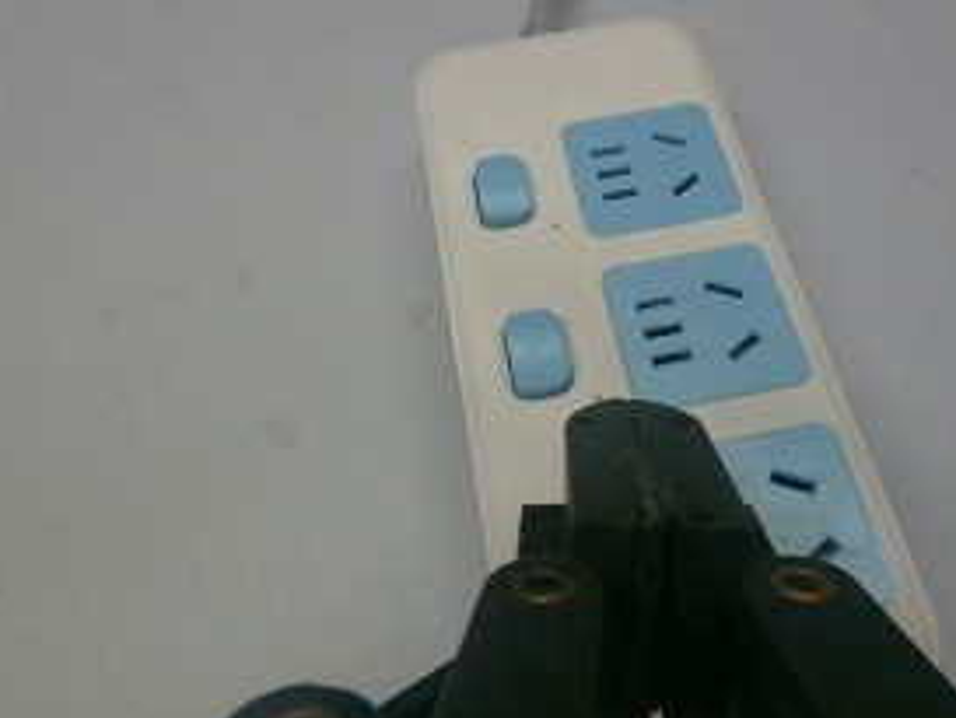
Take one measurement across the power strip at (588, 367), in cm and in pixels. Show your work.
Physical size ~ 6.9 cm
Endpoints: (465, 387), (817, 331)
Size in the image = sqrt((817 - 465)**2 + (387 - 331)**2) = 356 px
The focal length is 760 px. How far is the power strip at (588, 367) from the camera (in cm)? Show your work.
Depth = focal length * physical size / size in the image = 760 * 6.9 / 356 = 14.7 cm
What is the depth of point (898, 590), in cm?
12.6
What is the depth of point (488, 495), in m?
0.136
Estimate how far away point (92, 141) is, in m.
0.219
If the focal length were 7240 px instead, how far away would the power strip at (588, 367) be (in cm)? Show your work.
Depth = focal length * physical size / size in the image = 7240 * 6.9 / 356 = 140.3 cm
